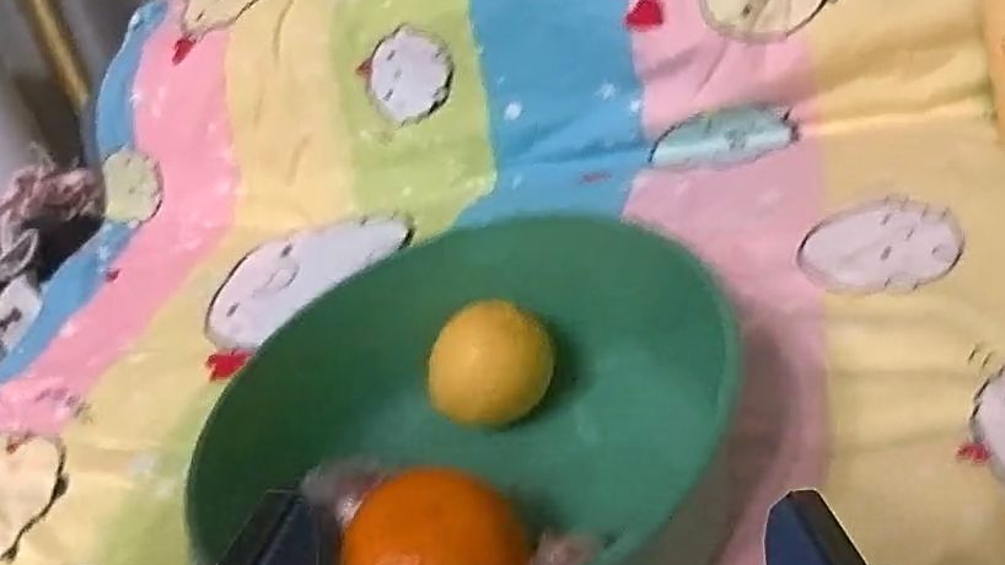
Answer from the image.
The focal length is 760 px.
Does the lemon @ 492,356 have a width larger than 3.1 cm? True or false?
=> true
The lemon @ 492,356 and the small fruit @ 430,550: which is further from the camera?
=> the lemon
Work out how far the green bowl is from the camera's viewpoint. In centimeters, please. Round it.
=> 31 cm
